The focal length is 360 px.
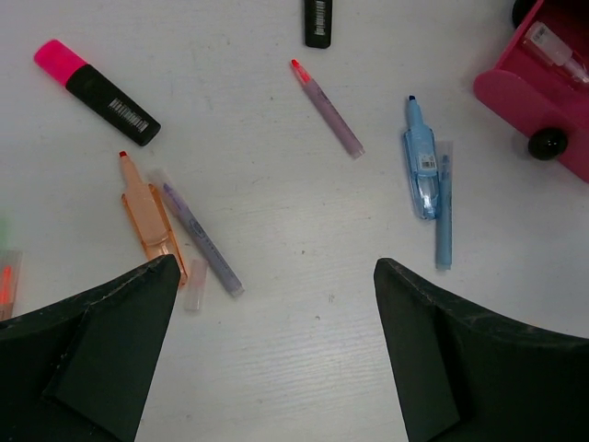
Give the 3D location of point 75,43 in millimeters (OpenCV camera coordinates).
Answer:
(-177, -150, 297)

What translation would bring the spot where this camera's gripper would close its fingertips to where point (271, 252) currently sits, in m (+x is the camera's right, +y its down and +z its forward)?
(-0.008, 0.007, 0.151)

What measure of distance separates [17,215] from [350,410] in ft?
0.996

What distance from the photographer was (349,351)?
30.1 centimetres

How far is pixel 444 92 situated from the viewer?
351mm

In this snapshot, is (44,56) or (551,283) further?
(551,283)

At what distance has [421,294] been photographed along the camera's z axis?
100 millimetres

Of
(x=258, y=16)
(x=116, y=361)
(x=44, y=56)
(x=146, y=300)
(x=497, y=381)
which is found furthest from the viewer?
(x=258, y=16)

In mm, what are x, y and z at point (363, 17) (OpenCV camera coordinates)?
(74, -200, 347)

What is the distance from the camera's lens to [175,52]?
310 millimetres

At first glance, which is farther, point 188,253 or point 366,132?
point 366,132

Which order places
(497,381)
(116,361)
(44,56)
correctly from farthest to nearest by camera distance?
(44,56) → (116,361) → (497,381)

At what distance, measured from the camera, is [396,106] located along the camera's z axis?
339 millimetres

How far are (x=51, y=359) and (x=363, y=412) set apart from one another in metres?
0.280

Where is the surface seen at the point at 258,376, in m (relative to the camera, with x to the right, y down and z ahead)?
(-0.023, 0.120, 0.286)

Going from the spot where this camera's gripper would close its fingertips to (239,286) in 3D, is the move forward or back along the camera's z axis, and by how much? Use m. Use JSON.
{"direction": "forward", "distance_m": 0.140}

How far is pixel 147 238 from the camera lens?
0.901ft

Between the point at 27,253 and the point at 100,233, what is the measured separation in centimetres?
5.4

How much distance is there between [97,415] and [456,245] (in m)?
0.316

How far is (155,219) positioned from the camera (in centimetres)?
27.7

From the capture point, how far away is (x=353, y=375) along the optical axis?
0.980 ft

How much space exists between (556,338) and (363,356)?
0.254 metres

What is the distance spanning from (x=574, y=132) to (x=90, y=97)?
16.32 inches

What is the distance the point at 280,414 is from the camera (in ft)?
0.934

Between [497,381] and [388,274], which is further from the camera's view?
[388,274]

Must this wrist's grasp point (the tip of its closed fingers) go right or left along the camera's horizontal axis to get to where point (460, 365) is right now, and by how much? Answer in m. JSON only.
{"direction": "right", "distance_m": 0.042}

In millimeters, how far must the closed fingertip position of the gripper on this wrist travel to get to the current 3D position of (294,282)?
155
